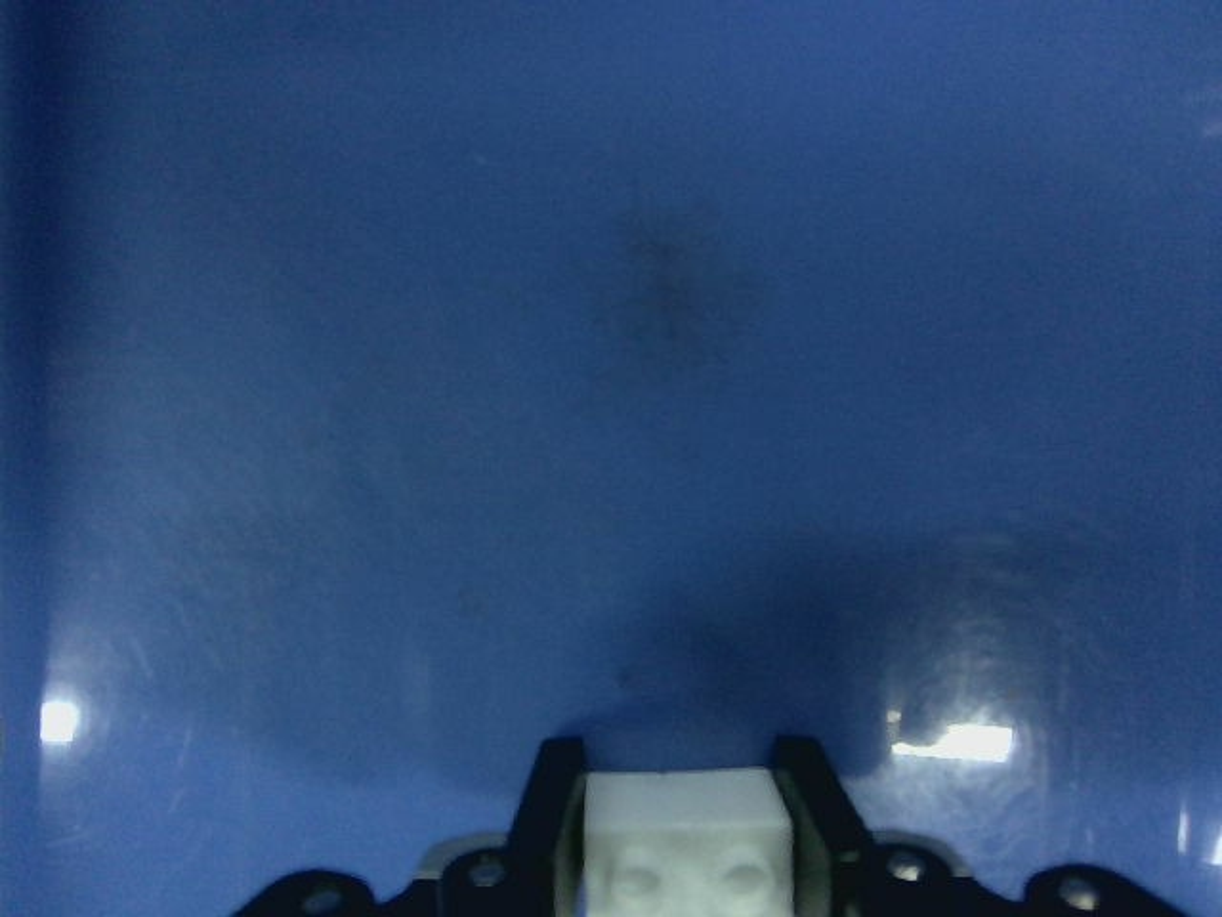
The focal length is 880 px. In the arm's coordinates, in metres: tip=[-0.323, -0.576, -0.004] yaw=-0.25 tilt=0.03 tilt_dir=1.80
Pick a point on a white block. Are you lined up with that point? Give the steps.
White block: at (684, 847)
Going straight down, the gripper lands at: (684, 779)
Error right in the picture ≈ -0.001 m
Error up in the picture ≈ -0.001 m
Picture right, in the arm's axes = (cos(yaw), sin(yaw)) = (cos(-0.25), sin(-0.25)) = (0.969, -0.247)
Picture up, in the arm's axes = (-sin(yaw), cos(yaw)) = (0.247, 0.969)
Move = error right × picture right + error up × picture up = -0.001 × (0.969, -0.247) + (-0.001) × (0.247, 0.969) = (-0.001, -0.001) m
Goal = tip + move = (-0.323, -0.576) + (-0.001, -0.001) = (-0.324, -0.577) m
Length of the move = √((-0.001)² + (-0.001)²) = 0.001 m
Lined up (within 0.02 m)? 0.001 < 0.02, so yes
